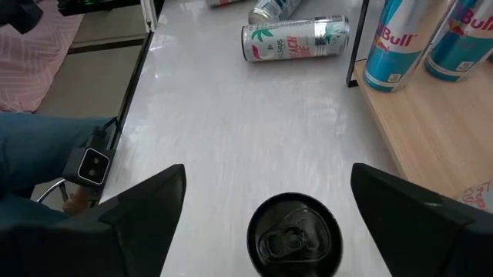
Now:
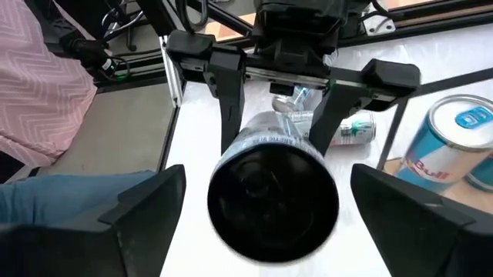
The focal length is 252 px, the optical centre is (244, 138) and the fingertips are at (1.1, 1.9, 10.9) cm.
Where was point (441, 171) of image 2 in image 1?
[406, 34]
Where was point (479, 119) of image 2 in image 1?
out of view
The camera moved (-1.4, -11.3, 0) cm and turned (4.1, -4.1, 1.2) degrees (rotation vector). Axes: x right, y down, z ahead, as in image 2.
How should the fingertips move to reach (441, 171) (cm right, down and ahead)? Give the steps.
Same point in image 1: (406, 34)
Lens distortion: small
Without the rotation = (406, 34) rotated by (-4.1, 4.1, -1.2) degrees = (426, 46)
Shift in y = 46 - 171 = -125 px
Pixels from centre = 46 - 138 = -92 px
Depth = (focal length · move down - pixels from centre · move ahead) / shift = (252 · (-11.3) - (-92) · 0) / (-125) = (-2847.6 - 0) / (-125) = -2847.6 / (-125) = 22.8 cm
Right of the camera ≈ 18.1 cm
Down from the camera ≈ 3.1 cm
From the fingertips = (right, down, depth) - fingertips = (18.1, 3.1, 22.8) - (1.1, 1.9, 10.9) = (17.0, 1.2, 11.9) cm
Between the fingers? no
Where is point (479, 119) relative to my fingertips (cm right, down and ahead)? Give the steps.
Same point in image 1: out of view, so can't triangulate
Depth by eye ≈ 19.4 cm
Right of the camera ≈ 18.3 cm
Down from the camera ≈ -1.4 cm
From the fingertips = (right, down, depth) - fingertips = (18.3, -1.4, 19.4) - (1.1, 1.9, 10.9) = (17.2, -3.3, 8.5) cm
Between the fingers? no
